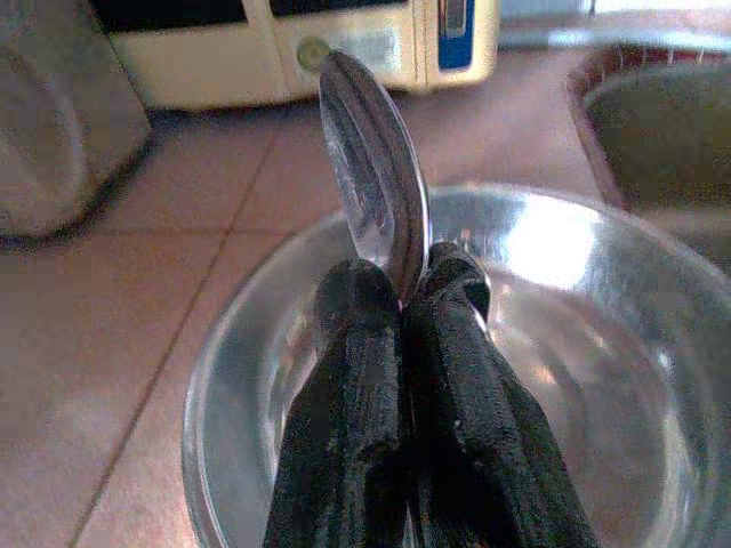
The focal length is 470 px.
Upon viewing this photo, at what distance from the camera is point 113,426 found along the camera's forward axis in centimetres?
16.7

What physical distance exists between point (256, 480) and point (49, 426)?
90 mm

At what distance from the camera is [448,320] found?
7.2 centimetres

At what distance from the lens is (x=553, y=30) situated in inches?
13.56

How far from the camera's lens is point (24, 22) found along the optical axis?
192 millimetres

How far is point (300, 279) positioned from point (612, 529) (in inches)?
5.29

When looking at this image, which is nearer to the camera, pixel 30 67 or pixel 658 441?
pixel 658 441

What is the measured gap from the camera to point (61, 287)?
0.730 ft

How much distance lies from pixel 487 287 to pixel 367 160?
0.131ft

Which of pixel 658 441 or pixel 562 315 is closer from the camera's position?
pixel 658 441

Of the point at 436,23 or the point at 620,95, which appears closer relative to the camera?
the point at 436,23

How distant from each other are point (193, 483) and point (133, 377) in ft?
0.190

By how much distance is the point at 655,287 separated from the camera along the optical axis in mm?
153

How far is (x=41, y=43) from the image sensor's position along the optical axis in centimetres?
20.0

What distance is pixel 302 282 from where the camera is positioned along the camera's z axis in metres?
0.191

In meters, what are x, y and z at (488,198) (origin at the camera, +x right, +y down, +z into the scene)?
(0.044, -0.028, 0.171)

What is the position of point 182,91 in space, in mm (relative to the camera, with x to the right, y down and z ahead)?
(-110, -107, 270)
